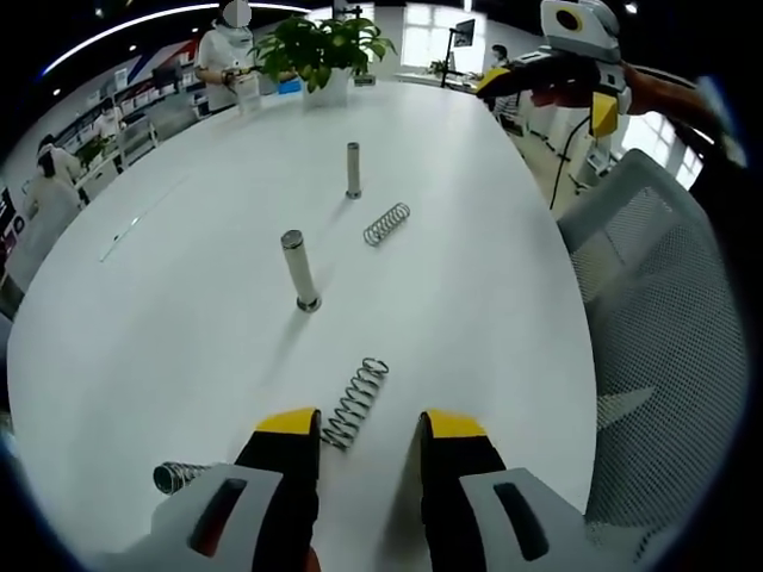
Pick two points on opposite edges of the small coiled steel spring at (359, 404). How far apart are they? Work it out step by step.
Real span ~ 1.7 cm
Opposite edges: (342, 395), (370, 410)
Apparent span = sqrt((370 - 342)**2 + (410 - 395)**2) = 32 px
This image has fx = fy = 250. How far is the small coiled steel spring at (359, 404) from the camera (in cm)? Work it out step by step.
Depth = focal length * real span / apparent span = 250 * 1.7 / 32 = 13.3 cm
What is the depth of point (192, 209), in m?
0.244
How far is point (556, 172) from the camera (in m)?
2.429
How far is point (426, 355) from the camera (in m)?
0.146
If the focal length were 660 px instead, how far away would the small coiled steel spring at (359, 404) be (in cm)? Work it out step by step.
Depth = focal length * real span / apparent span = 660 * 1.7 / 32 = 35.1 cm
